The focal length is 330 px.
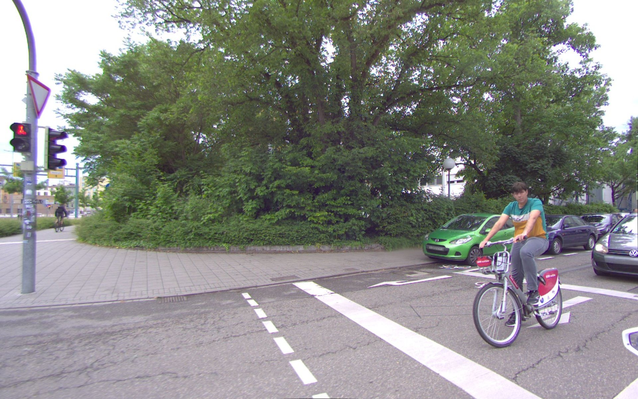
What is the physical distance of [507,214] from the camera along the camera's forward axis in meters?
4.18

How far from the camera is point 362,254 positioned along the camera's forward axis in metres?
10.1

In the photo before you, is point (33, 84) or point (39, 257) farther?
point (39, 257)

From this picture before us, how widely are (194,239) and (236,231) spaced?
59.2 inches

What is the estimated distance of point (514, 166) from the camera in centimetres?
1983

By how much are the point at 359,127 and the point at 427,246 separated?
5536 mm

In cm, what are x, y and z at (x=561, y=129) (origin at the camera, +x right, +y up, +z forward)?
(1619, 467, 2204)

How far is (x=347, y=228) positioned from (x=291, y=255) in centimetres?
339

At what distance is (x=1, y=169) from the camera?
24.2m

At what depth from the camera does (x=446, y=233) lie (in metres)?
9.67

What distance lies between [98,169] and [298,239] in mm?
11991

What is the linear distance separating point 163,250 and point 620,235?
38.9 ft

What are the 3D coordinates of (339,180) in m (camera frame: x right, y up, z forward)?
(0.66, 0.78, 12.33)

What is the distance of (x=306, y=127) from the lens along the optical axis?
14.7 m

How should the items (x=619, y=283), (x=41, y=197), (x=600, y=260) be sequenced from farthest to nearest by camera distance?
1. (x=41, y=197)
2. (x=600, y=260)
3. (x=619, y=283)

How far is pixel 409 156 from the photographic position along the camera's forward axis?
13169mm

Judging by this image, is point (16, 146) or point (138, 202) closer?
point (16, 146)

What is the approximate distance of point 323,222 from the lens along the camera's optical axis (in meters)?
12.0

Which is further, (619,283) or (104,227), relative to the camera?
(104,227)

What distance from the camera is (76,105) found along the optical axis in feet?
68.3

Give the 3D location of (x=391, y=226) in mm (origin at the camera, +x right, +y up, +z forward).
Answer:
(2749, -930, 12773)

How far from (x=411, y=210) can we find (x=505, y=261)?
8940 millimetres

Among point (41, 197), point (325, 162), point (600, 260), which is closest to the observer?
point (600, 260)
